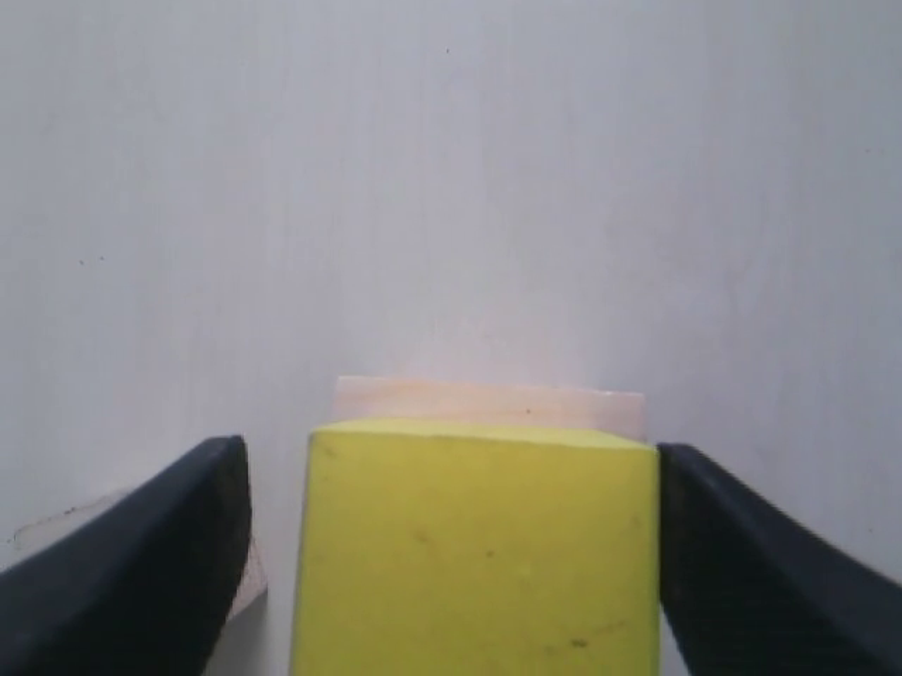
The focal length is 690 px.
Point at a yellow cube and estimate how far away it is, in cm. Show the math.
Pixel: (471, 549)
Opposite edges: (302, 547), (657, 547)
Span in the image = 657 − 302 = 355 px
True span ≈ 5.7 cm
Depth = focal length × true span / span in the image = 690 × 5.7 / 355 = 11.1 cm
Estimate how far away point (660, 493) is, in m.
0.113
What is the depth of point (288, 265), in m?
0.263
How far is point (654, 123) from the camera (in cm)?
26.6
